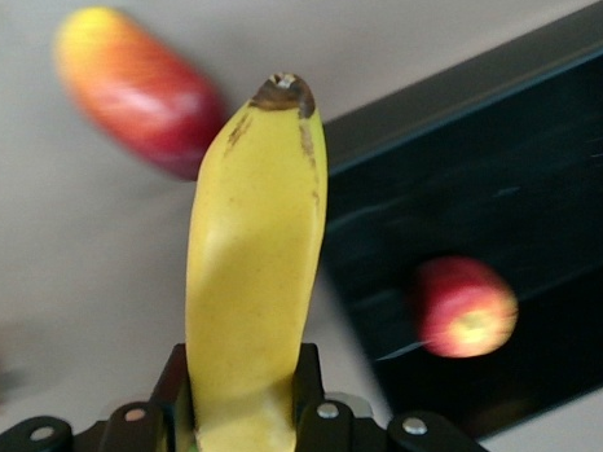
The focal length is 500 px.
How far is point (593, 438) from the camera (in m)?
0.519
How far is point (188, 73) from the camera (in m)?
0.293
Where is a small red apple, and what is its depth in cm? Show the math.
Location: (463, 308)
Opposite edges: (465, 257), (465, 358)
Span in pixels = 358 − 257 = 101 px
Physical span ≈ 7.4 cm
Distance from the camera = focal length × physical span / span in pixels = 500 × 7.4 / 101 = 36.6 cm
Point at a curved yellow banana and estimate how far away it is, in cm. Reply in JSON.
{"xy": [247, 281], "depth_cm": 12.7}
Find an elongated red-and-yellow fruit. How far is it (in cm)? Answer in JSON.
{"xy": [139, 91], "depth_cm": 27.8}
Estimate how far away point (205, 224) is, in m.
0.126
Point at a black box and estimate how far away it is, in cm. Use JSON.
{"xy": [584, 48], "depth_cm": 27.0}
